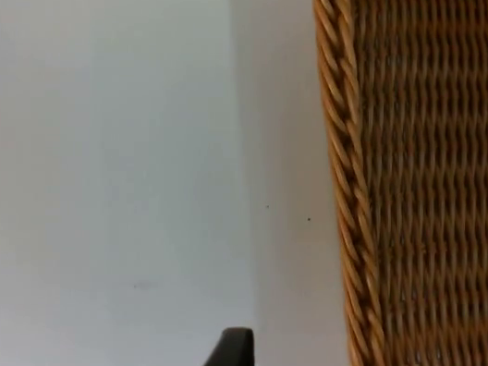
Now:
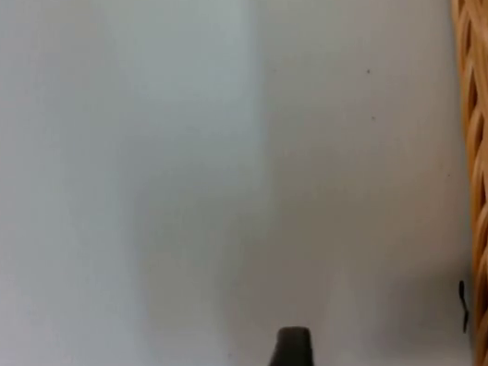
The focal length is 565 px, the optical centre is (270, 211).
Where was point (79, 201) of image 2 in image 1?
[156, 98]
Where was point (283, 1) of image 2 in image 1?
[251, 21]
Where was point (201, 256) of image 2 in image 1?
[210, 129]
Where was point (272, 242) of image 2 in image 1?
[244, 126]
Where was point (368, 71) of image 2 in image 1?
[290, 53]
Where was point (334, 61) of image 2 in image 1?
[274, 47]
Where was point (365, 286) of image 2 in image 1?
[289, 153]
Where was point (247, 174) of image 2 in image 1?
[233, 94]
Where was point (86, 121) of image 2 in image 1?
[162, 64]
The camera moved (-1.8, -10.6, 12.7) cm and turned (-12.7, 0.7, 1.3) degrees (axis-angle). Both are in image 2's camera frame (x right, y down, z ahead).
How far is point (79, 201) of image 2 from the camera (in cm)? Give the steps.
In image 1: (156, 98)
Lens distortion: small
Without the rotation = (156, 98) rotated by (12.7, -0.7, -1.3) degrees = (136, -38)
Disparity in y = -38 - 201 = -239 px
Pixels from centre = -38 - 211 = -249 px
Depth = (focal length × move down - pixels from centre × move ahead) / disparity = (565 × (-10.6) - (-249) × 12.7) / (-239) = (-5989 - (-3162.3)) / (-239) = -2826.7 / (-239) = 11.8 cm
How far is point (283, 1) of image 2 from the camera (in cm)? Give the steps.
In image 1: (251, 21)
Lens distortion: small
Without the rotation = (251, 21) rotated by (12.7, -0.7, -1.3) degrees = (235, -132)
Disparity in y = -132 - 1 = -133 px
Pixels from centre = -132 - 211 = -343 px
Depth = (focal length × move down - pixels from centre × move ahead) / disparity = (565 × (-10.6) - (-343) × 12.7) / (-133) = (-5989 - (-4356.1)) / (-133) = -1632.9 / (-133) = 12.3 cm
